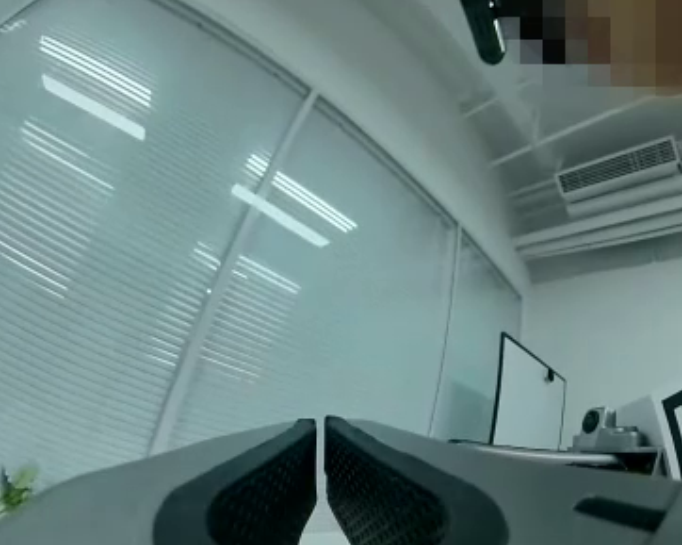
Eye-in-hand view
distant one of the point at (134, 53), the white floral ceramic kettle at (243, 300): Not in frame
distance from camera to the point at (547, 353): 2.02 m
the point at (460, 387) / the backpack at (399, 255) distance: No backpack in this image
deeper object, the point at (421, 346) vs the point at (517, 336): The point at (517, 336)
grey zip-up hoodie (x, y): Grey zip-up hoodie not visible
